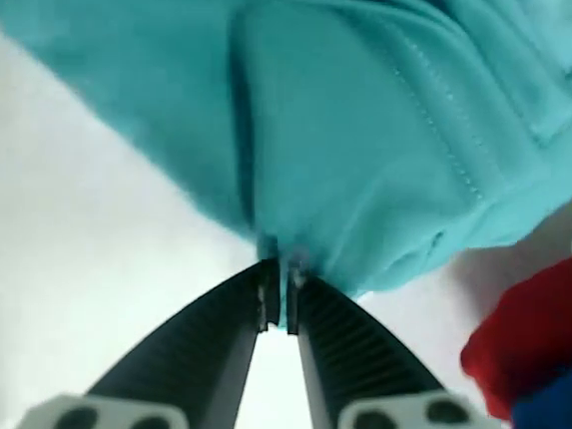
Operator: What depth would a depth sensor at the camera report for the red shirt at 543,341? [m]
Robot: about 0.119 meters
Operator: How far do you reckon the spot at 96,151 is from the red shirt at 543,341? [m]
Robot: about 0.137 meters
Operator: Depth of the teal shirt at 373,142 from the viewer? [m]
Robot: about 0.131 meters
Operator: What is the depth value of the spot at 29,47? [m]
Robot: about 0.124 meters
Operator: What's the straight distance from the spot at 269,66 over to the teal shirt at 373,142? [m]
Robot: about 0.037 meters
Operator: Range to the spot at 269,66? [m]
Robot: about 0.124 meters
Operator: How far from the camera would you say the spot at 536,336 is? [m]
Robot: about 0.119 meters
